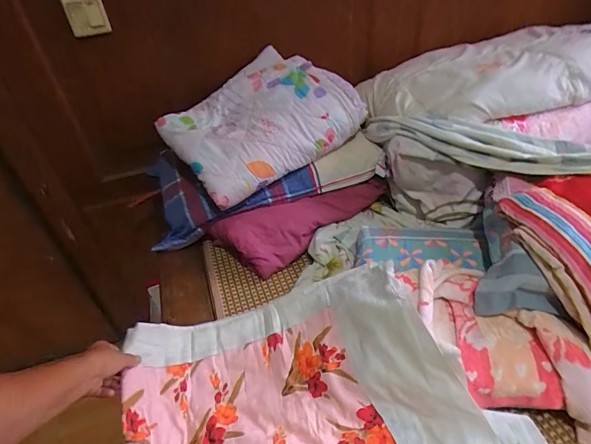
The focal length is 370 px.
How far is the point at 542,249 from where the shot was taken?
58.9 cm

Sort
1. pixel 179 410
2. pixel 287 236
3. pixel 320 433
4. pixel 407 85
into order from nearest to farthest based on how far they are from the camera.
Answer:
pixel 320 433, pixel 179 410, pixel 287 236, pixel 407 85

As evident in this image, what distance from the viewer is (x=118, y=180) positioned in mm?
1165

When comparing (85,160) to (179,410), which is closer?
(179,410)

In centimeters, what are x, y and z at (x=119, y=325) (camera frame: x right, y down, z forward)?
(-62.1, 36.5, 131.5)

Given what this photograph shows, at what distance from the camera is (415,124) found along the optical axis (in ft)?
2.836

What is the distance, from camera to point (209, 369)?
0.670m

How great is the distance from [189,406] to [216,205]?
434mm

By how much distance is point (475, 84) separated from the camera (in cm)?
83.4

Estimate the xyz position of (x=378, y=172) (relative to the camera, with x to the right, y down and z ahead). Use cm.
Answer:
(22.2, -13.1, 99.5)

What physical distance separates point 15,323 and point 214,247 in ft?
2.568

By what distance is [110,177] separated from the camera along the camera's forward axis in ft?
3.829

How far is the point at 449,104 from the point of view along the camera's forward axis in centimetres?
83.4

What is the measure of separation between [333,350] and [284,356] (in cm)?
9.5

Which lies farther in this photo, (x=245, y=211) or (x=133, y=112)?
(x=133, y=112)

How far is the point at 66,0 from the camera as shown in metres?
0.831

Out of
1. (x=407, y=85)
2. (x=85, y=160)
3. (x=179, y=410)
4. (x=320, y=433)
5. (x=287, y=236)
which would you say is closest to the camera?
(x=320, y=433)

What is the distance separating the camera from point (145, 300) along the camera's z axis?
1.340 m

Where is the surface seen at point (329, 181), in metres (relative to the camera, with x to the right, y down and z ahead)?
(0.087, -0.104, 0.963)

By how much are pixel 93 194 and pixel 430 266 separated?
3.402 feet

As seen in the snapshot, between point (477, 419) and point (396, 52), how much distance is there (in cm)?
123.0

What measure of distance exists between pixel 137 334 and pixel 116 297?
0.741m

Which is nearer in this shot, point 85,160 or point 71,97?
point 71,97
